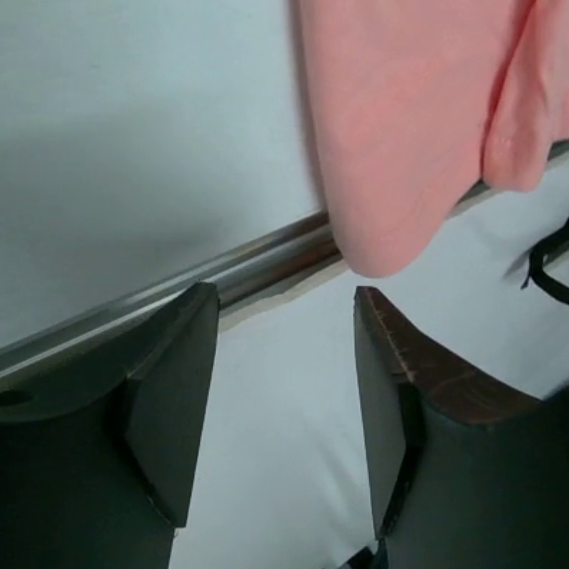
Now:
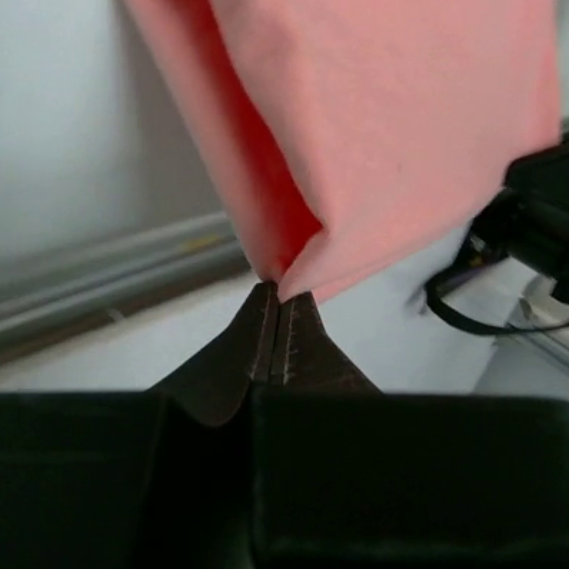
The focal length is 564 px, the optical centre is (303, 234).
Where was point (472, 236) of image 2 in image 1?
out of view
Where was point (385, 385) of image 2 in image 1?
[486, 349]
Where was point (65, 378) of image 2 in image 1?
hidden
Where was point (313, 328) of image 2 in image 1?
on the gripper
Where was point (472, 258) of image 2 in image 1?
out of view
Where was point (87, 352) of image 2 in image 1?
hidden
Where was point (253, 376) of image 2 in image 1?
on the gripper
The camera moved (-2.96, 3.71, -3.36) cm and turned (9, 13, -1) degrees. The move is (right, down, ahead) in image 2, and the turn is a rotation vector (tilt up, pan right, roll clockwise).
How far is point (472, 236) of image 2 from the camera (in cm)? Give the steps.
Same point in image 1: out of view, so can't triangulate
Depth by eye ~ 45.1 cm
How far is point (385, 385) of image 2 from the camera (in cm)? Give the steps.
Same point in image 1: (486, 349)
Lens distortion: small
Without the rotation = (486, 349) rotated by (-9, -13, 1) degrees = (354, 440)
Disparity in y = 440 - 385 = 55 px
Pixels from centre = 440 - 234 = 206 px
Depth = (focal length * move down - pixels from centre * move ahead) / disparity = (564 * 3.71 - 206 * (-3.36)) / 55 = (2092.44 - (-692.16)) / 55 = 2784.6 / 55 = 50.6 cm
